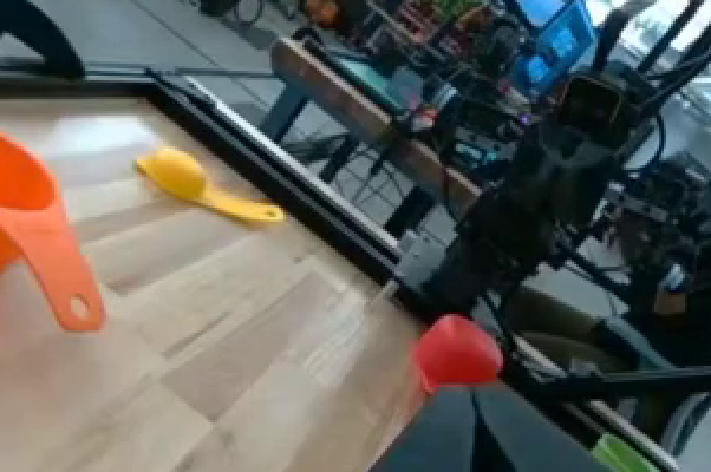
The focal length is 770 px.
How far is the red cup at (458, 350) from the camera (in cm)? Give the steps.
Real size ≈ 7.1 cm
Edge pixels: (414, 358), (495, 344)
Size in pixels = √((495 − 414)² + (358 − 344)²) = 82 px
Distance = focal length × real size ÷ size in pixels = 770 × 7.1 ÷ 82 = 66.7 cm
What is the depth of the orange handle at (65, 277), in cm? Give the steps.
Real size ≈ 6.5 cm
Edge pixels: (25, 212), (98, 328)
Size in pixels = √((98 − 25)² + (328 − 212)²) = 137 px
Distance = focal length × real size ÷ size in pixels = 770 × 6.5 ÷ 137 = 36.5 cm
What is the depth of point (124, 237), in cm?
50.8
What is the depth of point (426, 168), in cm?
176.4
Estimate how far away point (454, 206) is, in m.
1.745
